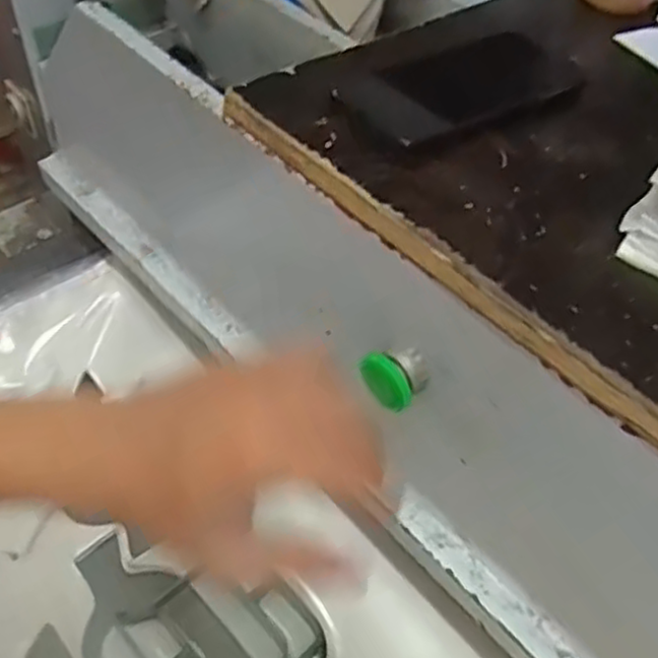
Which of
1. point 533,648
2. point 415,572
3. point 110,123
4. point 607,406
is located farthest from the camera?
point 110,123

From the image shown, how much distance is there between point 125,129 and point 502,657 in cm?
56.4

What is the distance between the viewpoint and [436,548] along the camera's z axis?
1.621 ft

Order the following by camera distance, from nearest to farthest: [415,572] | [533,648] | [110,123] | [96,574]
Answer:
[533,648] < [415,572] < [96,574] < [110,123]

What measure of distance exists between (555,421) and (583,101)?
0.212 meters

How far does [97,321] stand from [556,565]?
0.482 meters

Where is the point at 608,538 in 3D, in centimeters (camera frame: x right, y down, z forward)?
(17.7, 13.3, 46.4)

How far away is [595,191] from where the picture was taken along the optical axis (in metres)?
0.415

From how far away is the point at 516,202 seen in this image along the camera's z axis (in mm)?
402

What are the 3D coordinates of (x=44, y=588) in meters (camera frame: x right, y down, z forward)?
(-0.215, 0.196, 0.553)

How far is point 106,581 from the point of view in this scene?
0.561 metres

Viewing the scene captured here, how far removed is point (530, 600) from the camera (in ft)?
1.560

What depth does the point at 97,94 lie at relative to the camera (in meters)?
0.707

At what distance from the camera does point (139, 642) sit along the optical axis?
53.1 cm

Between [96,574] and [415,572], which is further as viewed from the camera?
[96,574]

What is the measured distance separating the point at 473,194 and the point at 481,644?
0.970 feet

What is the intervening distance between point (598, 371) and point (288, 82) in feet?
0.881

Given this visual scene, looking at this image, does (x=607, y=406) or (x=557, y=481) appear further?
(x=557, y=481)

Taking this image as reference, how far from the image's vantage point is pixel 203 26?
721 millimetres

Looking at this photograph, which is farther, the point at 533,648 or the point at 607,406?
the point at 533,648

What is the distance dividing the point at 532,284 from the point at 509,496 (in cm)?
19.4

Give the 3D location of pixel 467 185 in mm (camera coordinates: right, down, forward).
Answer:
(77, -80, 410)

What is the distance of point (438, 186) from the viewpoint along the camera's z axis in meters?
0.407
